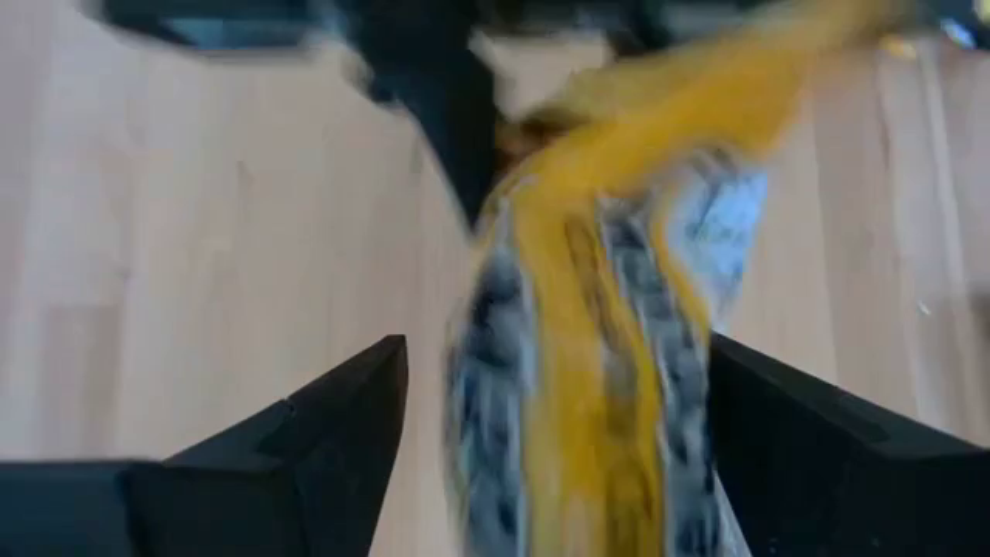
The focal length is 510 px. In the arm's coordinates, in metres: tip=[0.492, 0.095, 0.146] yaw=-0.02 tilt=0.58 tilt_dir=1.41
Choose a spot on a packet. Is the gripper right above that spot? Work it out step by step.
Packet: at (602, 341)
Going straight down, the gripper lands at: (490, 378)
Offset right in the image ≈ 0.004 m
Offset up in the image ≈ 0.002 m
Image right, in the arm's axes = (cos(yaw), sin(yaw)) = (cos(-0.02), sin(-0.02)) = (1.000, -0.020)
Image up, in the arm's axes = (-sin(yaw), cos(yaw)) = (0.020, 1.000)
Move = offset right * image right + offset up * image up = 0.004 * (1.000, -0.020) + 0.002 * (0.020, 1.000) = (0.004, 0.002) m
Target = tip + move = (0.492, 0.095) + (0.004, 0.002) = (0.496, 0.097) m
Distance to move = sqrt(0.004^2 + 0.002^2) = 0.004 m
Lined up (within 0.02 m)? 0.004 < 0.02, so yes
